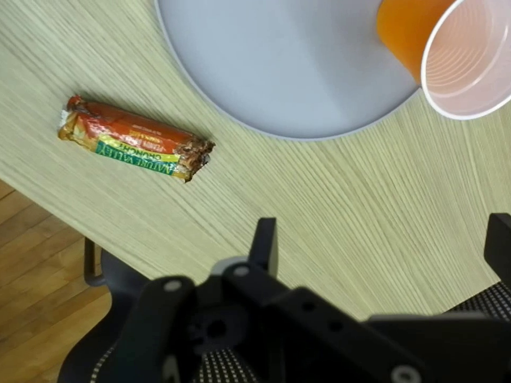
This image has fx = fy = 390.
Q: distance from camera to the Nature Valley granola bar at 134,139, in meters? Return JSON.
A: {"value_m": 0.332}
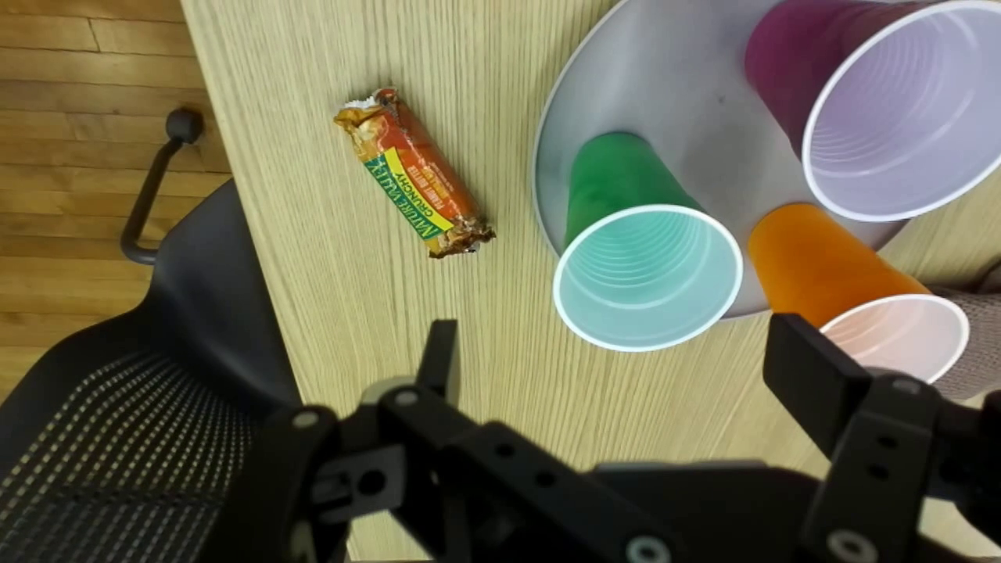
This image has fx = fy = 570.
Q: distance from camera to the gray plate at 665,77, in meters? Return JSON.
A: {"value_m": 0.338}
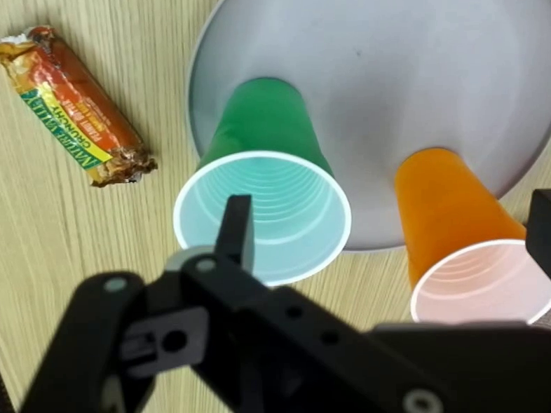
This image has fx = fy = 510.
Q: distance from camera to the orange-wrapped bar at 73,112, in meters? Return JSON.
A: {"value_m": 0.330}
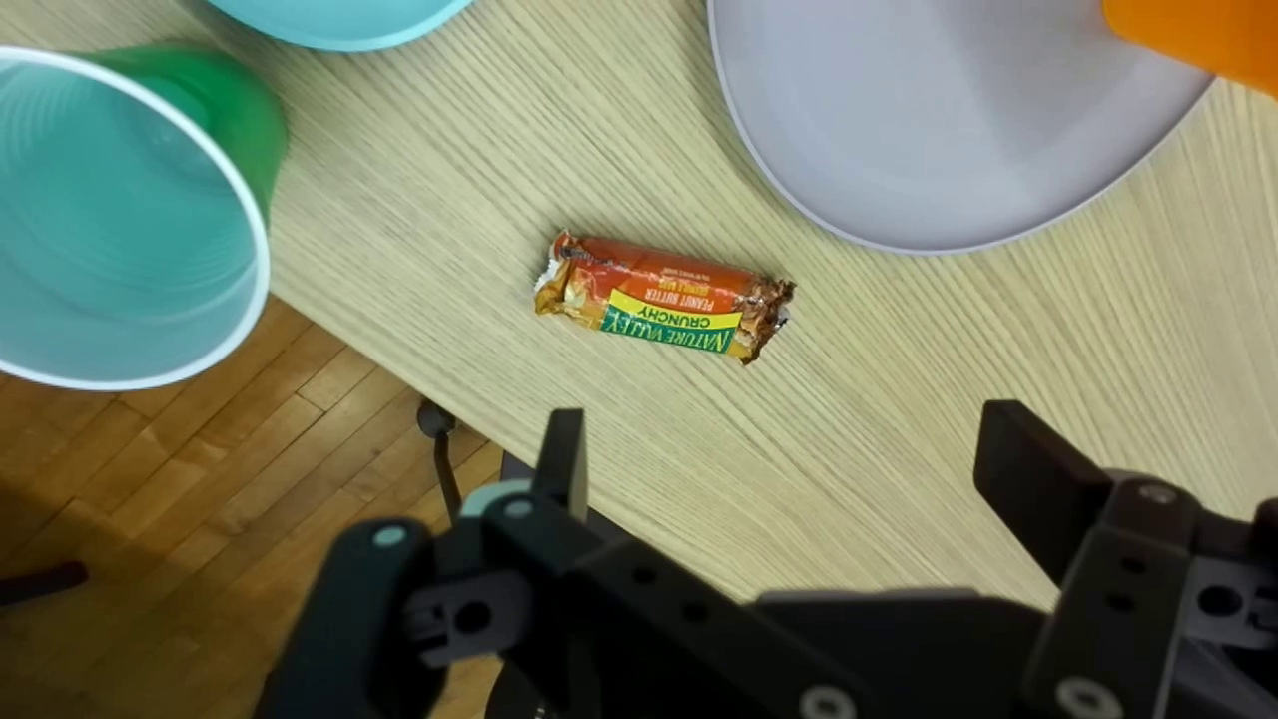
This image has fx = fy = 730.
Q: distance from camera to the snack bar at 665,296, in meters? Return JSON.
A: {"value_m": 0.337}
